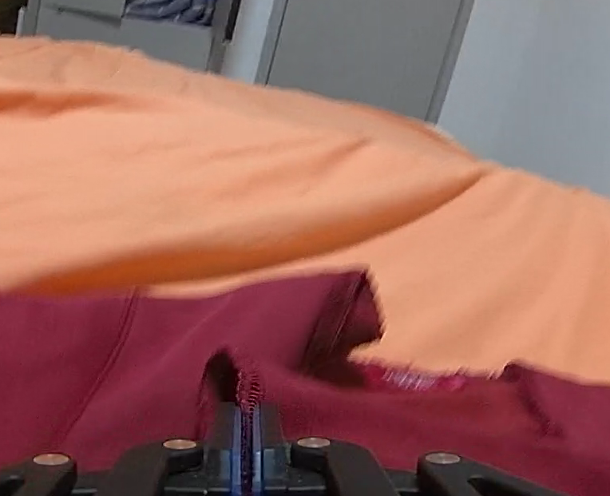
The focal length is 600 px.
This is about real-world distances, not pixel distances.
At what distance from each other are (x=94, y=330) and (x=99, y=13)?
98.19 inches

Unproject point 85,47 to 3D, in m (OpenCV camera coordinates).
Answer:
(-0.549, -0.517, 1.388)

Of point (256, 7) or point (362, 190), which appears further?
point (256, 7)

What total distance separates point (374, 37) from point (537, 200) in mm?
2098

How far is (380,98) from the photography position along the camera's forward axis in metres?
2.694

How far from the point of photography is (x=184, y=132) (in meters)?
0.567

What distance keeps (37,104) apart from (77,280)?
1.009ft

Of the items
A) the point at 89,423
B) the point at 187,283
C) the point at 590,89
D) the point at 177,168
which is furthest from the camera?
the point at 590,89

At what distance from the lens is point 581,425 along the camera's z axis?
0.285 metres

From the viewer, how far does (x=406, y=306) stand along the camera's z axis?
1.336 ft

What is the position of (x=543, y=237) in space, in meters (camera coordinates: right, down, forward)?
(0.248, -0.012, 0.584)

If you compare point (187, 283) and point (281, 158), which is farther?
point (281, 158)

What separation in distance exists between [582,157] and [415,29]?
96.4cm

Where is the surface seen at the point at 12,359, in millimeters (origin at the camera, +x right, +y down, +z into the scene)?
(-109, 42, 202)

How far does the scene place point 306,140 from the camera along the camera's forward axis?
0.631 m

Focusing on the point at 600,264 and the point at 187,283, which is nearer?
the point at 187,283

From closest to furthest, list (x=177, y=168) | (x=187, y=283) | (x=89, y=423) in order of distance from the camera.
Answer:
(x=89, y=423), (x=187, y=283), (x=177, y=168)

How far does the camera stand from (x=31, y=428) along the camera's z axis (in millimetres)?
179

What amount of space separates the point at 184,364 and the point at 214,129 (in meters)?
0.419

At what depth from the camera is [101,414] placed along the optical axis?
0.191 m

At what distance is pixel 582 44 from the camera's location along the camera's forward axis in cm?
218.8

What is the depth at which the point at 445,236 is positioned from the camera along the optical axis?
533mm

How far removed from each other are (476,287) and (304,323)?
10.16 inches
